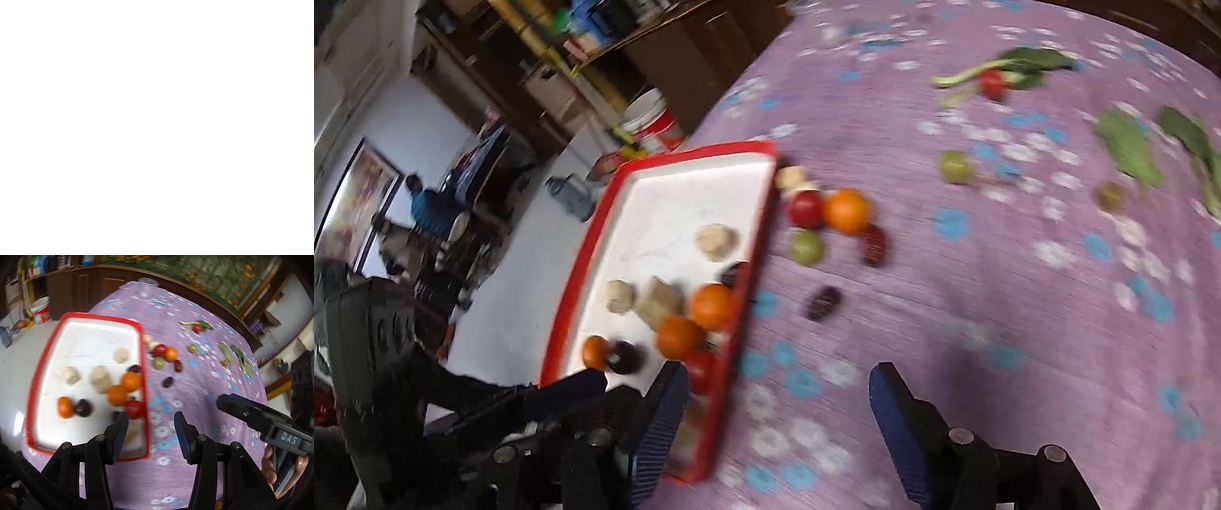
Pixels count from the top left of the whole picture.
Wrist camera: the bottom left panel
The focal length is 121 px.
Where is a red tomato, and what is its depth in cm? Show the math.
Location: (135, 409)
Edge pixels: (133, 419), (134, 399)
Size in the image = √((134 - 133)² + (419 - 399)²) = 20 px
Actual size ≈ 3.3 cm
Depth = focal length · actual size / size in the image = 121 · 3.3 / 20 = 20.0 cm
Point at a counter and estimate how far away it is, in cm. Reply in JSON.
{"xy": [196, 380], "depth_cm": 29.1}
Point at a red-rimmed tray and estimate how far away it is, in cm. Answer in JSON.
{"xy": [141, 362], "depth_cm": 24.1}
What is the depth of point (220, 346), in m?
0.422
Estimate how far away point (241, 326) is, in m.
1.122
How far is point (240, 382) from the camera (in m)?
0.367
